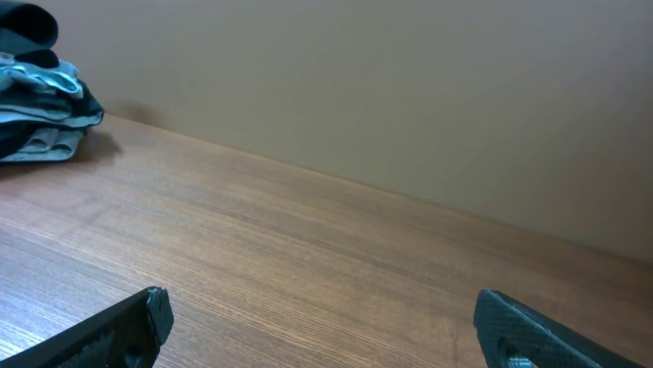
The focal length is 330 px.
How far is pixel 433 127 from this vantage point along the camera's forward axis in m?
0.56

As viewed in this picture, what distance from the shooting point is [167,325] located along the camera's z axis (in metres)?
0.10

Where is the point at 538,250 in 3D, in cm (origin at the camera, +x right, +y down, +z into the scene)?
(34.2, 10.8, 52.3)

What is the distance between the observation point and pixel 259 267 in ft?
1.24

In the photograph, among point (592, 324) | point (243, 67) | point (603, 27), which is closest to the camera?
point (592, 324)

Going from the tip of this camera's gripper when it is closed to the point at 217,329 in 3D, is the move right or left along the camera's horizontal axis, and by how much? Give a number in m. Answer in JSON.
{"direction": "left", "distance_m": 0.094}

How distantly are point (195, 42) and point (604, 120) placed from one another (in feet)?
2.27

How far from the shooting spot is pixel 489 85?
51.2 centimetres

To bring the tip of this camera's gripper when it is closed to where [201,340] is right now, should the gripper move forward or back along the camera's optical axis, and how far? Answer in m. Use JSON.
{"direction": "forward", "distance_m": 0.187}

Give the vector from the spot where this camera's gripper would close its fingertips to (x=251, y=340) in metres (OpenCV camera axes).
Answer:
(-0.063, 0.105, 0.197)

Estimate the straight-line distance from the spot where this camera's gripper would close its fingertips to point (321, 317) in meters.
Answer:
0.25

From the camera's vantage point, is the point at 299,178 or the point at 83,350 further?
the point at 299,178

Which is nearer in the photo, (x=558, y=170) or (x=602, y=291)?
(x=602, y=291)

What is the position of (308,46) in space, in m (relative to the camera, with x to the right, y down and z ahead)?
(-0.025, -0.232, 0.563)

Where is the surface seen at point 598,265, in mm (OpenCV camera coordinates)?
(431, 129, 514)

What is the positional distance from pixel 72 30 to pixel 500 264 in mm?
911

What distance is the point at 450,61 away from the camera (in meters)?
0.51

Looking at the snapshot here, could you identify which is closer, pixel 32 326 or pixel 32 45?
pixel 32 326

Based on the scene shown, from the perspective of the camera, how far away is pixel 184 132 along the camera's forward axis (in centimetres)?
70.3

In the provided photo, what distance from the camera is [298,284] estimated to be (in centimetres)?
36.4

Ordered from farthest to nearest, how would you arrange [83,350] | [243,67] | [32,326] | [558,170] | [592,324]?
[243,67], [558,170], [592,324], [32,326], [83,350]

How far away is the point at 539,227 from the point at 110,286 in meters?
0.64

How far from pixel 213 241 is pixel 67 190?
0.743 ft

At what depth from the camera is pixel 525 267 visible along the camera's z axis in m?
0.47

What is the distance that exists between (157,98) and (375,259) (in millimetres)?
561

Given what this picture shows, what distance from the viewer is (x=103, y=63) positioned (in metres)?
0.69

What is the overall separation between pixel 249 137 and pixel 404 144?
0.30 meters
